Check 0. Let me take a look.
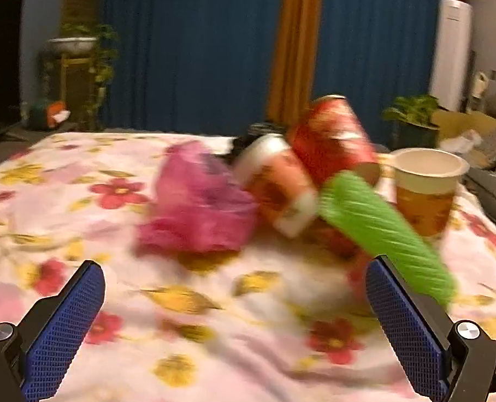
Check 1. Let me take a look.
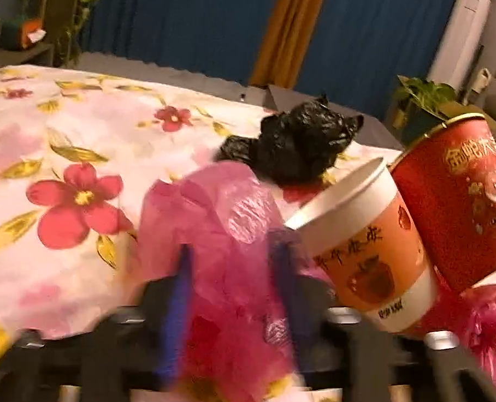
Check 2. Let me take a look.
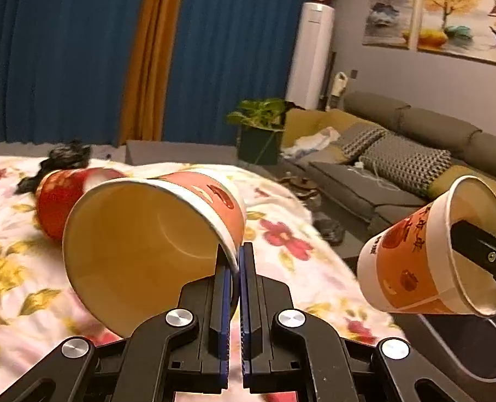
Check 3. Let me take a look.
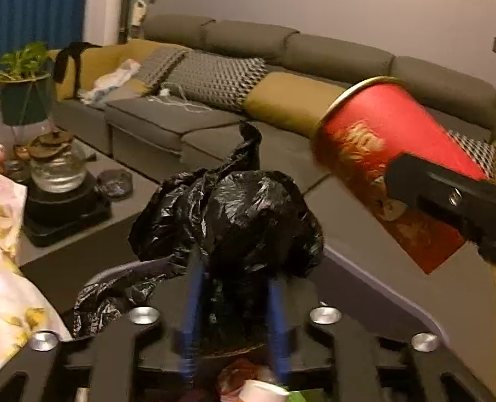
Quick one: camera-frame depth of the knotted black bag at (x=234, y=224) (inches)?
3.9
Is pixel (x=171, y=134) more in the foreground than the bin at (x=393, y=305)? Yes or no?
No
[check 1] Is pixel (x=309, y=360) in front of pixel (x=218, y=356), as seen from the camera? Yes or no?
Yes
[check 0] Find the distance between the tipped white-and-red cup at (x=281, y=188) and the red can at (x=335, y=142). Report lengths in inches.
2.4
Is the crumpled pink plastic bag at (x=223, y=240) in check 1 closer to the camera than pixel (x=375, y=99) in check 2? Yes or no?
Yes
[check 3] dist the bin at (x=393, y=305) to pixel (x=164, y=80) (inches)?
79.1
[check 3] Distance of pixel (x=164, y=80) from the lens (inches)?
77.2
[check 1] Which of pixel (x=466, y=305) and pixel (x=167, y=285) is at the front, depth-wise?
pixel (x=167, y=285)
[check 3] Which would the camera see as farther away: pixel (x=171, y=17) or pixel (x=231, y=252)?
pixel (x=171, y=17)
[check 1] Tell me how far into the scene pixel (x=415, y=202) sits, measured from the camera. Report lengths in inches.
6.5
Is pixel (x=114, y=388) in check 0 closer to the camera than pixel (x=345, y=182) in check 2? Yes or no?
Yes
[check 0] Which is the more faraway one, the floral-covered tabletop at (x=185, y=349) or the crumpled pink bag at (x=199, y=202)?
crumpled pink bag
